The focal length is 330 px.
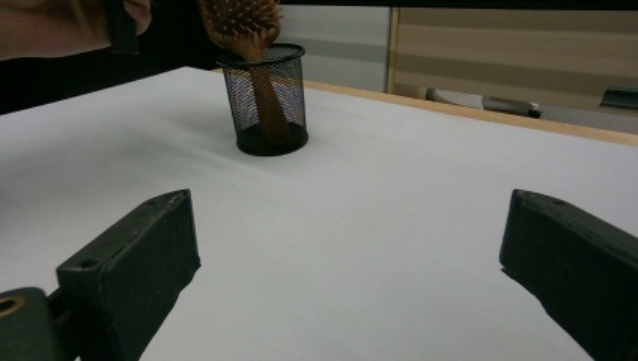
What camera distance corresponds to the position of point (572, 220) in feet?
0.249

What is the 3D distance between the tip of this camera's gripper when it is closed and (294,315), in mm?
105

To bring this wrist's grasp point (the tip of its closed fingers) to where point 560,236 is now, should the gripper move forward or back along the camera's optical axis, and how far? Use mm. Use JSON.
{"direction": "back", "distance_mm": 36}

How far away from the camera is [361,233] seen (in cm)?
24.3

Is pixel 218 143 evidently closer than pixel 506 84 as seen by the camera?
Yes

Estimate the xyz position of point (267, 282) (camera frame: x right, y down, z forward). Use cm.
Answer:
(-3.3, 6.5, 20.8)

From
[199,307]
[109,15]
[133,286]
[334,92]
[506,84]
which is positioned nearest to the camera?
[133,286]

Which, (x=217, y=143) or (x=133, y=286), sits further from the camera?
(x=217, y=143)

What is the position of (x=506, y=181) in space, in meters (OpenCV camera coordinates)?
(0.169, 0.001, 0.292)

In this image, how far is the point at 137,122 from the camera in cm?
44.6

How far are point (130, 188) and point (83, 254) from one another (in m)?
0.280

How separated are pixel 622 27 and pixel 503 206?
3.969ft

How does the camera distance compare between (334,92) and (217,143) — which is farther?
(334,92)

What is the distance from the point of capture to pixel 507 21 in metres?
1.178

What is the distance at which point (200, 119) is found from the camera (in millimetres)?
446

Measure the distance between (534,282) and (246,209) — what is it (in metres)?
0.220

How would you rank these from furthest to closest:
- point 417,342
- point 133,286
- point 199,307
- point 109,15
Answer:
point 109,15 > point 199,307 > point 417,342 > point 133,286

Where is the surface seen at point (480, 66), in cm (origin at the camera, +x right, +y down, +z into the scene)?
(65.5, -45.7, 131.3)

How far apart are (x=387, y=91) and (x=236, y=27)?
1328 millimetres

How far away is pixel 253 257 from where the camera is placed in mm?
226

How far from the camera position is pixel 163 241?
74 mm

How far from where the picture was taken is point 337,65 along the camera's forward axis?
162.8 centimetres

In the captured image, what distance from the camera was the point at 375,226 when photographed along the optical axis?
0.249m

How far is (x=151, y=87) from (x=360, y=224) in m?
0.508

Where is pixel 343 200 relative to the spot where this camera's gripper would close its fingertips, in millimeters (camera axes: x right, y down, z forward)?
(13, 11, 165)

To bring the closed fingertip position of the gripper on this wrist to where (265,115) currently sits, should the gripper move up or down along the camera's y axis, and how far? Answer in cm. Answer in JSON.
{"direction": "up", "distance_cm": 7.2}

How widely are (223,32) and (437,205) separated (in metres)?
0.265
